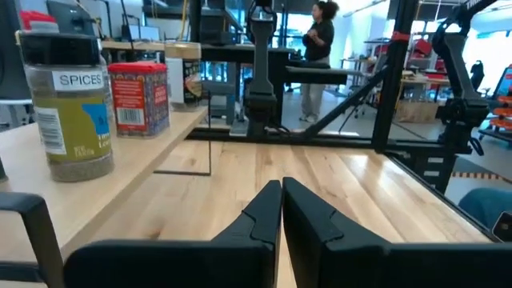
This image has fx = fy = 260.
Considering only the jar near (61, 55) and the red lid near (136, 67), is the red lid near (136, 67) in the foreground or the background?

the background

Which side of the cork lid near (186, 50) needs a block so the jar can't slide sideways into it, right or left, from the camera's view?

left

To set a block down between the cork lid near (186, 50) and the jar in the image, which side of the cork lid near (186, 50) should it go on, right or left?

left

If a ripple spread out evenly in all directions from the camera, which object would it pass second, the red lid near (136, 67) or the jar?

the red lid

